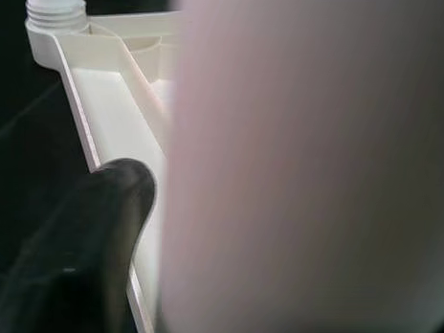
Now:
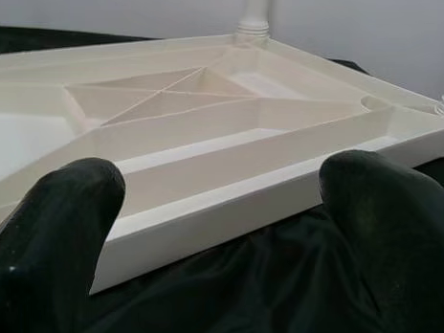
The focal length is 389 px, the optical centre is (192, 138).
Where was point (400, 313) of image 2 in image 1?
on the gripper
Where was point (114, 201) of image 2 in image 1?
on the gripper
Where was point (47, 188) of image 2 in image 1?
on the gripper
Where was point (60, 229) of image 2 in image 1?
on the gripper
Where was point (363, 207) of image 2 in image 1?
on the gripper
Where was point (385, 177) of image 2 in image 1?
on the gripper
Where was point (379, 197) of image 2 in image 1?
on the gripper
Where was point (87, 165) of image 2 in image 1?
on the gripper
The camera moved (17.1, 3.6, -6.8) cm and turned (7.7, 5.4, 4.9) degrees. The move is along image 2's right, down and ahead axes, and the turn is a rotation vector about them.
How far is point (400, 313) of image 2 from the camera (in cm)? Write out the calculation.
Same point in image 1: it moves with the camera, so can't triangulate
Estimated depth ≈ 6.9 cm
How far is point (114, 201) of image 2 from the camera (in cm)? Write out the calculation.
Same point in image 1: it moves with the camera, so can't triangulate
Estimated depth ≈ 9.3 cm
